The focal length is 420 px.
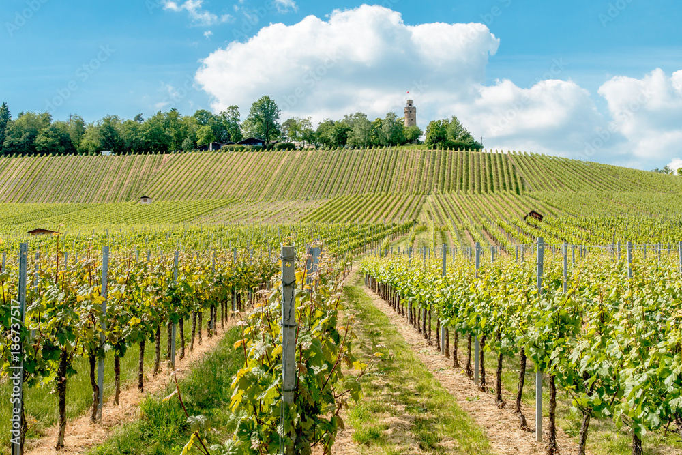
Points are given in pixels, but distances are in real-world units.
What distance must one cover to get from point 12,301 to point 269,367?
2987 mm

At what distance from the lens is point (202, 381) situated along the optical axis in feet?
21.7

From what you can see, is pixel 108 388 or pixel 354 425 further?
pixel 108 388

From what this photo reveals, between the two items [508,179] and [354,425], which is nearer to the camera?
[354,425]

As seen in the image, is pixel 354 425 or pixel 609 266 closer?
pixel 354 425

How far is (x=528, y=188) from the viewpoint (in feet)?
193

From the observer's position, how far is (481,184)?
61.0 m

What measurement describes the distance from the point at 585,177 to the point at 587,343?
69372 millimetres

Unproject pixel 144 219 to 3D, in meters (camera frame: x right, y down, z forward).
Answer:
(-24.26, -0.92, 51.56)

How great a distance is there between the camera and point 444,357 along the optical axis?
941 cm

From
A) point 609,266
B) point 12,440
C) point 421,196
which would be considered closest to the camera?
point 12,440

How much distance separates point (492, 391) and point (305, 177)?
60.5 meters

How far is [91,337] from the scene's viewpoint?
509 centimetres

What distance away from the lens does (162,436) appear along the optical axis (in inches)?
193

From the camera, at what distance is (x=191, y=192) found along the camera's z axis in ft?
211

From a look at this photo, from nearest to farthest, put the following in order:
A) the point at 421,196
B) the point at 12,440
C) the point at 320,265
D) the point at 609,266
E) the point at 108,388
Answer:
the point at 12,440
the point at 320,265
the point at 108,388
the point at 609,266
the point at 421,196

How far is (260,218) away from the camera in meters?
50.9

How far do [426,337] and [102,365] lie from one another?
793cm

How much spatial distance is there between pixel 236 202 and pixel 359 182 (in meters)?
18.6

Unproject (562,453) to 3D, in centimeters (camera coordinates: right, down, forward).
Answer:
(260, 265, 491)

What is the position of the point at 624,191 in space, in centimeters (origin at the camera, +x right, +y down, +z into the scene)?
(4000, -510, 5903)

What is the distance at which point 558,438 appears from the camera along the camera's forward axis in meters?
5.33

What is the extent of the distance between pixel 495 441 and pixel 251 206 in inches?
2139
